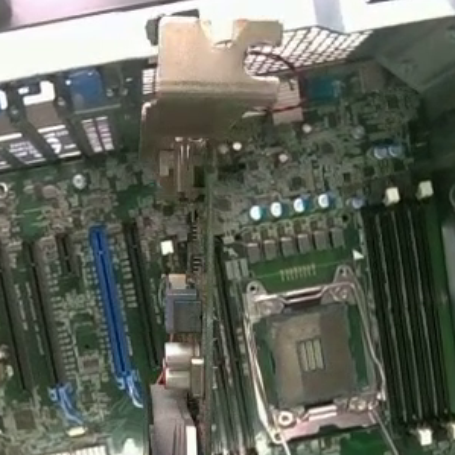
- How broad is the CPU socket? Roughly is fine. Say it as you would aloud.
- Eight centimetres.
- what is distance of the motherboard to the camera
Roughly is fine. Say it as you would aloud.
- Thirty-seven centimetres.
